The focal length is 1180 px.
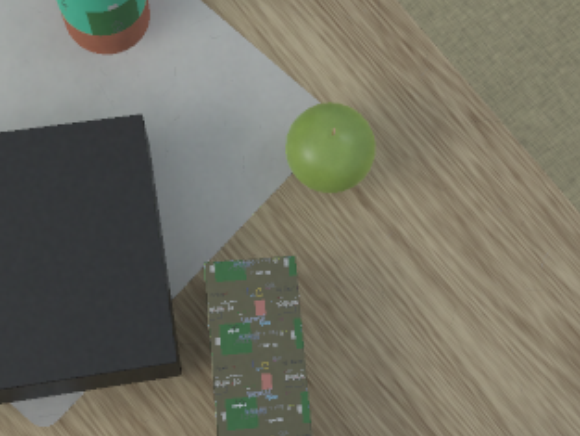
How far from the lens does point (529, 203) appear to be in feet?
3.420

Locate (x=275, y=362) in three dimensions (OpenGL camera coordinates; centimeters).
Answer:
(-1.2, -11.4, -92.6)

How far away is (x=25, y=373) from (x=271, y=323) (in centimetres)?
19.3

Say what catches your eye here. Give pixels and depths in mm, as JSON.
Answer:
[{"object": "box", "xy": [260, 383], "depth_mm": 922}]

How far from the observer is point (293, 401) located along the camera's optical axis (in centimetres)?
91.9

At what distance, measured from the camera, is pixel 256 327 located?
3.063 feet

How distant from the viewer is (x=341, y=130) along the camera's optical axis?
97.7cm

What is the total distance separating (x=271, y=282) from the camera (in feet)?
3.096

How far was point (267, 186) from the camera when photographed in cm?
103.6

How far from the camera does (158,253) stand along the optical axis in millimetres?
940

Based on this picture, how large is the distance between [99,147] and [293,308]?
204 millimetres

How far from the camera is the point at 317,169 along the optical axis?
3.213 ft

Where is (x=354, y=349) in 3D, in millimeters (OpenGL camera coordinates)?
(55, -113, -1001)
